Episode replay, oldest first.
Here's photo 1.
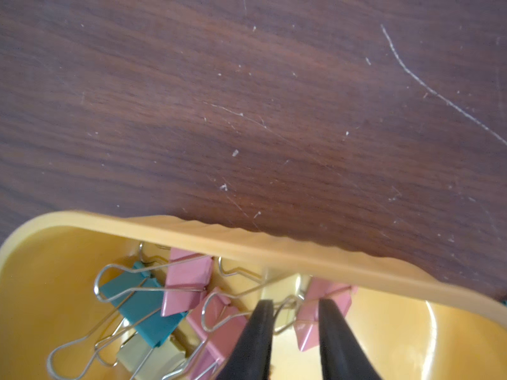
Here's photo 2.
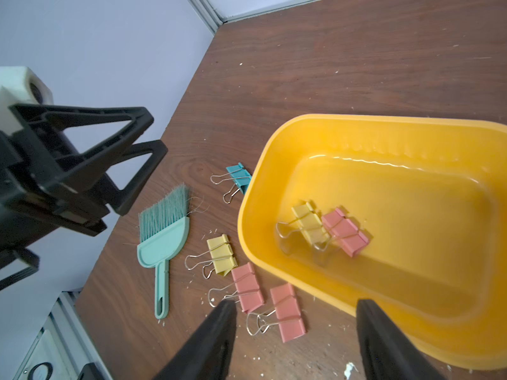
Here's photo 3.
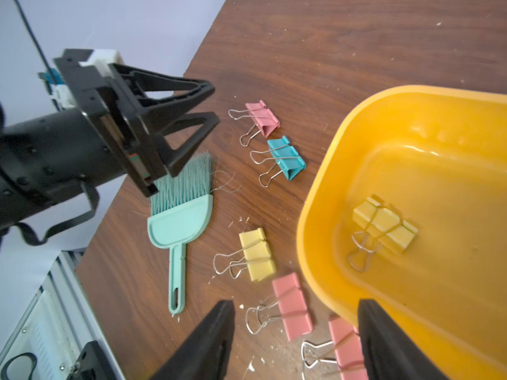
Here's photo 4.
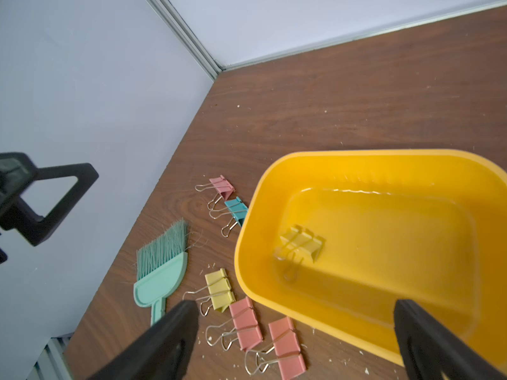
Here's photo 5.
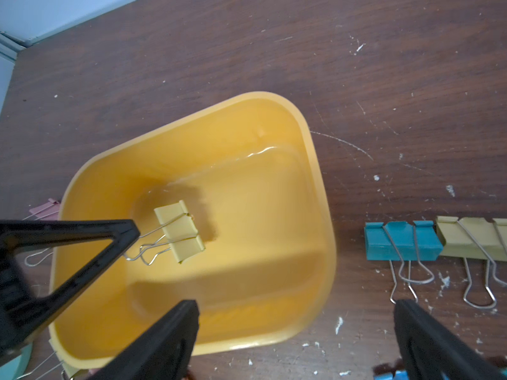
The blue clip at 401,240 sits 12 centimeters from the gripper's fingertips.
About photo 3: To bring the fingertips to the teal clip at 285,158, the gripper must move 0 centimeters left, 1 centimeter up and 19 centimeters forward.
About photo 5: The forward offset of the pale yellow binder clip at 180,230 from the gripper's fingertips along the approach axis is 11 centimeters.
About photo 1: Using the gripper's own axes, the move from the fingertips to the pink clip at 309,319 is 1 centimeter right, 4 centimeters down and 2 centimeters forward.
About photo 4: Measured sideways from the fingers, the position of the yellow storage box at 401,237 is 13 centimeters right.
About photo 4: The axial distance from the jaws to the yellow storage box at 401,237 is 13 centimeters.
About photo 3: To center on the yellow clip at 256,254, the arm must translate left.
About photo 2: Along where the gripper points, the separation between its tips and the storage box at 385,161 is 18 centimeters.
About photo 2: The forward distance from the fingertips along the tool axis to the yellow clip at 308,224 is 15 centimeters.
